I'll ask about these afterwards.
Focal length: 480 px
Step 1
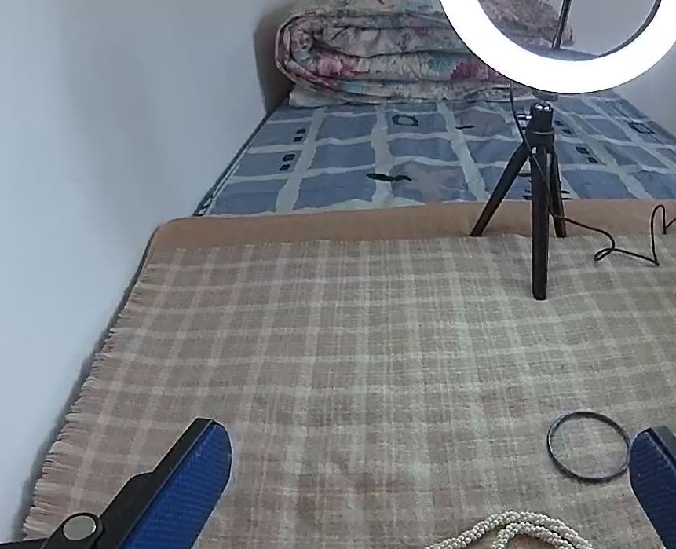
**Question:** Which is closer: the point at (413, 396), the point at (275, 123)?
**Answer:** point at (413, 396)

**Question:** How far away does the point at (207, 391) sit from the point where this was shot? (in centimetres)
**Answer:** 41.9

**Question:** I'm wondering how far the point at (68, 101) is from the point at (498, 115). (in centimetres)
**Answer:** 91.4

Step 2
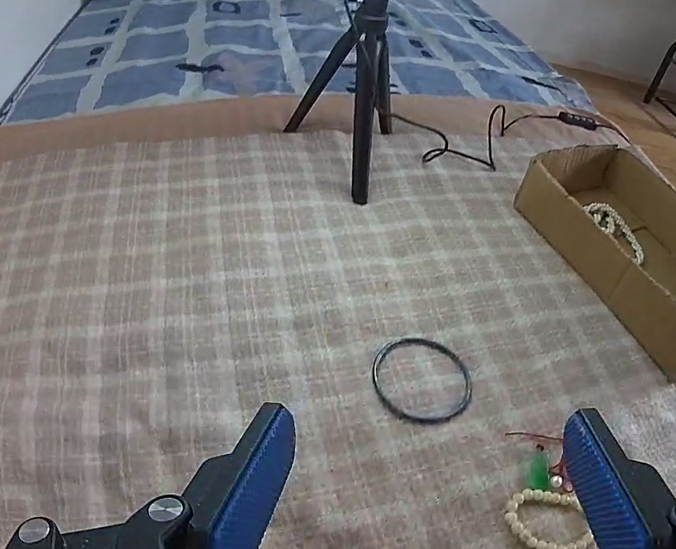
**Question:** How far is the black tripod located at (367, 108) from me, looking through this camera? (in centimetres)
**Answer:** 43.4

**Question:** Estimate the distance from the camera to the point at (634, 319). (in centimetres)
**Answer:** 36.8

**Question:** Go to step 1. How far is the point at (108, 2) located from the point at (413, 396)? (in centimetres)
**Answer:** 56.2

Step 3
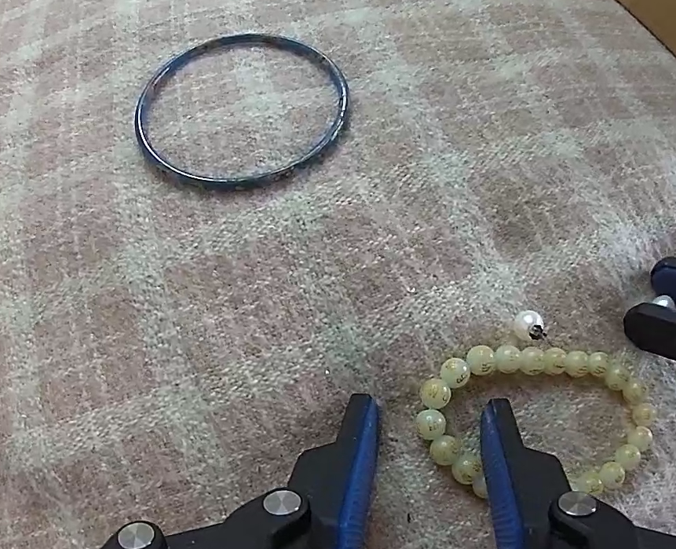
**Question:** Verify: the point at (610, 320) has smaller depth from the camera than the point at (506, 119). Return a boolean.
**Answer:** True

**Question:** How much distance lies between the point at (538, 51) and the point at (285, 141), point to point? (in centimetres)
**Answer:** 11.1

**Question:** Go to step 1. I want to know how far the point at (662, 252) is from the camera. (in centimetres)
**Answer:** 51.7

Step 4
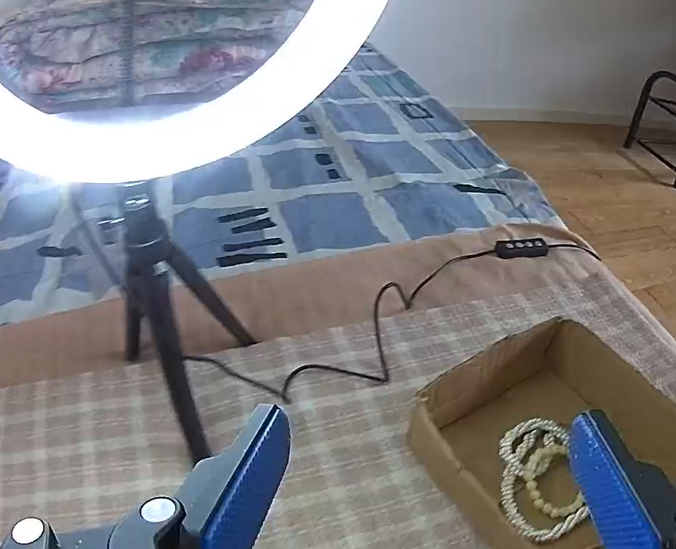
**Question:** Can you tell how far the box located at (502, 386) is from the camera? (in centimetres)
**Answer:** 38.4

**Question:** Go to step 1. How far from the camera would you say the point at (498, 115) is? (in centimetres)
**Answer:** 104.1

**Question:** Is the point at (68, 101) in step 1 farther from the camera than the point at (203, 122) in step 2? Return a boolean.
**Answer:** False

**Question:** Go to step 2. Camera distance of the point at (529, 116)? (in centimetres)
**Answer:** 63.7

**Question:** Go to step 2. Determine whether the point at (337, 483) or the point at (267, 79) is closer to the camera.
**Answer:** point at (337, 483)

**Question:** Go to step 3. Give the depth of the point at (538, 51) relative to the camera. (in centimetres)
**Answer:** 17.1

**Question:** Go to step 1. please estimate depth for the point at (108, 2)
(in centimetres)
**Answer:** 47.7

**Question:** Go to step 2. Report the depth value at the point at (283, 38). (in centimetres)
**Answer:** 75.8

